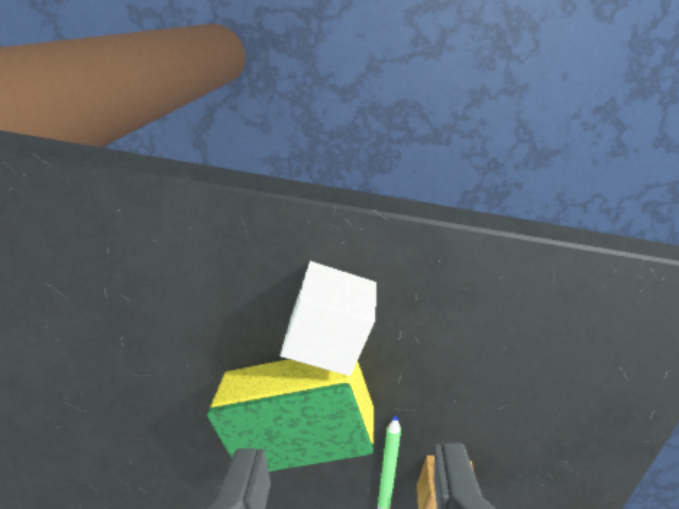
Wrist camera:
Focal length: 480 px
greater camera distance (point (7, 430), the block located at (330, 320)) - Point (7, 430)
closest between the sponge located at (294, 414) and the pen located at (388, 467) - The sponge
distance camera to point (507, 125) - 820 mm
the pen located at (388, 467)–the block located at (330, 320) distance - 157 mm
